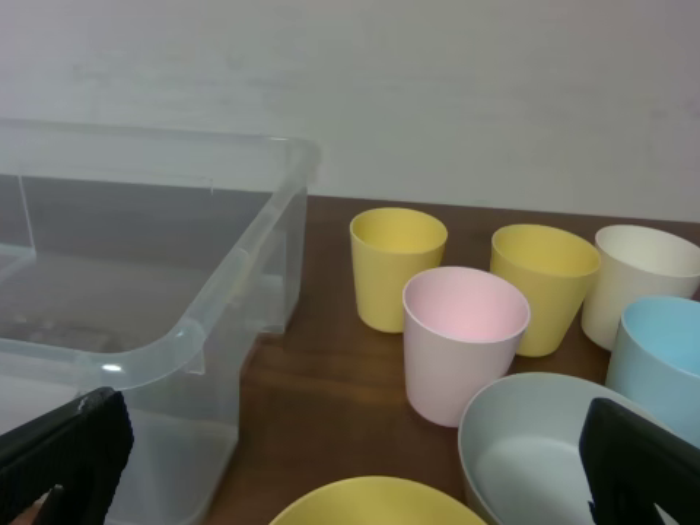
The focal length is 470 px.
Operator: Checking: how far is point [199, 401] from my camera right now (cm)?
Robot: 22.2 centimeters
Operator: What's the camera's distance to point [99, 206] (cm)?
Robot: 42.1 centimeters
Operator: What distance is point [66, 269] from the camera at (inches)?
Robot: 17.4 inches
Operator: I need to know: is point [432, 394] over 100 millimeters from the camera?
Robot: Yes
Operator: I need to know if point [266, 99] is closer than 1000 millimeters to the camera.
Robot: Yes
